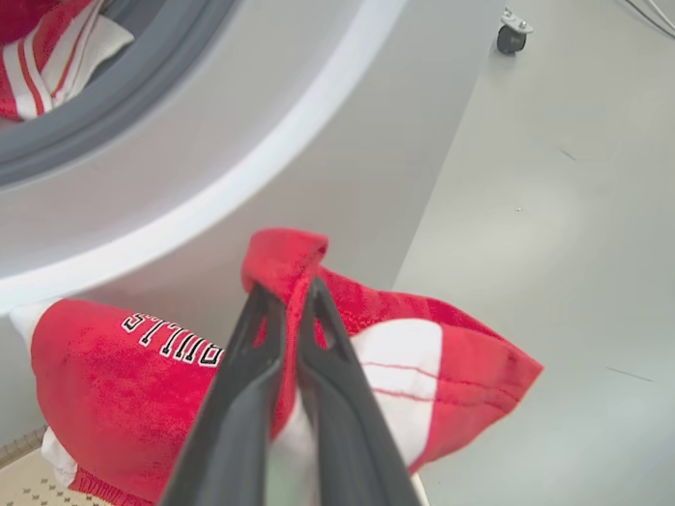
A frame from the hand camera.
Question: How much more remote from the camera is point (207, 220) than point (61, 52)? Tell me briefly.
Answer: Around 6.2 centimeters deeper.

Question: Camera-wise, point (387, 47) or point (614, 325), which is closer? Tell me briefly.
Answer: Point (387, 47), it seems.

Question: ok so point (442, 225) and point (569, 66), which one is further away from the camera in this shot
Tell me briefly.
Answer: Point (569, 66), I'd say.

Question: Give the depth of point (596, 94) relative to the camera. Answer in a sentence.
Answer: Point (596, 94) sits about 95.6 centimeters away.

